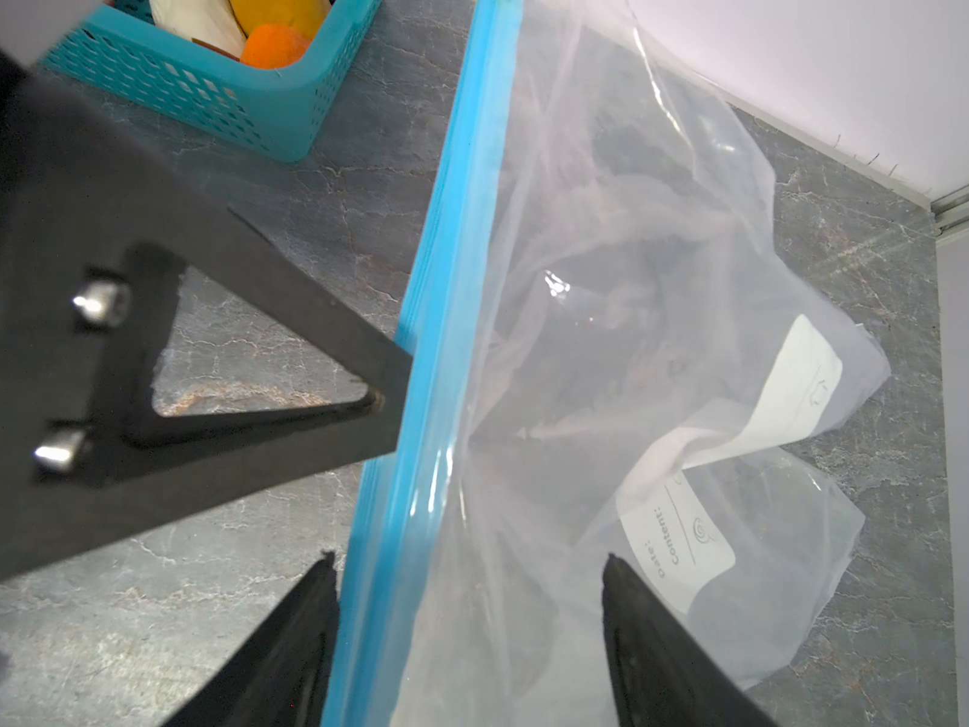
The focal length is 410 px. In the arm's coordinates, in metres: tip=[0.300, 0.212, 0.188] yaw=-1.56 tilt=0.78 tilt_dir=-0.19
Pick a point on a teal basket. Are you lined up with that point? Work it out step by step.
Teal basket: pixel (186, 92)
Where the gripper would land, going straight down: (411, 520)
Offset right in the picture ≈ -0.143 m
Offset up in the picture ≈ 0.227 m
Picture right, in the arm's axes = (cos(yaw), sin(yaw)) = (cos(-1.56), sin(-1.56)) = (0.011, -1.000)
Picture up, in the arm's axes = (-sin(yaw), cos(yaw)) = (1.000, 0.011)
Move = offset right · picture right + offset up · picture up = -0.143 · (0.011, -1.000) + 0.227 · (1.000, 0.011) = (0.225, 0.145) m
Goal = tip + move = (0.300, 0.212) + (0.225, 0.145) = (0.525, 0.357) m
Length of the move = √(0.225² + 0.145²) = 0.268 m
Lined up (within 0.02 m)? 0.268 ≥ 0.02, so no
